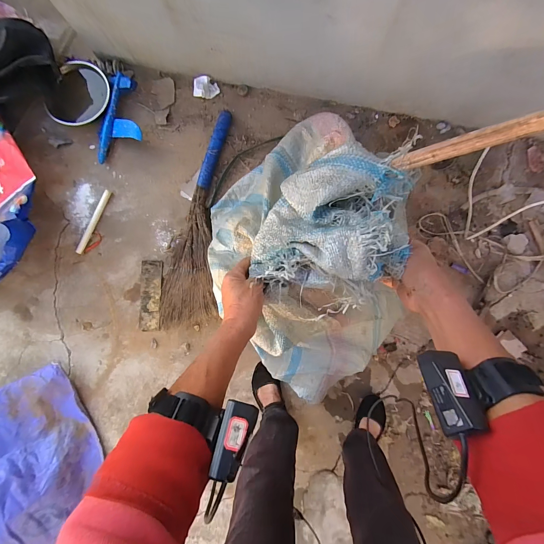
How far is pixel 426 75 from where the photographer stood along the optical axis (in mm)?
834

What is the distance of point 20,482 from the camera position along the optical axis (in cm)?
85.5

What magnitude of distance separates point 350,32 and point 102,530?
978 mm

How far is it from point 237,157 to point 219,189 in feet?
0.430

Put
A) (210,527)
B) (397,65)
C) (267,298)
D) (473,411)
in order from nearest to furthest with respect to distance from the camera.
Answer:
(473,411) < (267,298) < (397,65) < (210,527)

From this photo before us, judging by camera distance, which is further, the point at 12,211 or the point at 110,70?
the point at 110,70

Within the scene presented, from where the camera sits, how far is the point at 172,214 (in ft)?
3.328

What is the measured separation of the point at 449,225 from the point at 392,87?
479mm

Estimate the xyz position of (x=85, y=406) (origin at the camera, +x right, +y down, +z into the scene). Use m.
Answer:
(-0.637, 0.459, 0.985)

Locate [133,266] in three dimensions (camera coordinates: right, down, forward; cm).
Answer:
(-48.2, -2.0, 100.7)

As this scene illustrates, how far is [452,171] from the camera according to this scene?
0.980 metres

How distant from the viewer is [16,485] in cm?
84.5

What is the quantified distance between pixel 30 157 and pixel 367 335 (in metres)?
1.278

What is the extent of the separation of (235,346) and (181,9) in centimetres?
89.9

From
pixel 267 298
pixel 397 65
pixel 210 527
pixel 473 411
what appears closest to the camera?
pixel 473 411

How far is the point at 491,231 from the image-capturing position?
95.3 centimetres

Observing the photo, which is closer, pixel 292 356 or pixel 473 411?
pixel 473 411

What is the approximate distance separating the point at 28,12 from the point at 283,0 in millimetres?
1053

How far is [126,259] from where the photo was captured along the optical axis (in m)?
1.009

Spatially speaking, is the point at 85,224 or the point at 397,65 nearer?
the point at 397,65

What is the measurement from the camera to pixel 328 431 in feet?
3.170

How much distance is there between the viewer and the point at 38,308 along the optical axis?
3.286 ft

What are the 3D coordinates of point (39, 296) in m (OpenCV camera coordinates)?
(-0.801, 0.084, 0.993)
